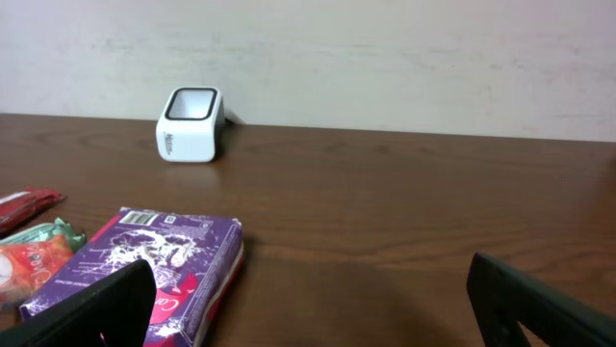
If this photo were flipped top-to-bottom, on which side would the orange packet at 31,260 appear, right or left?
left
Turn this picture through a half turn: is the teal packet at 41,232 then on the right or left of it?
right
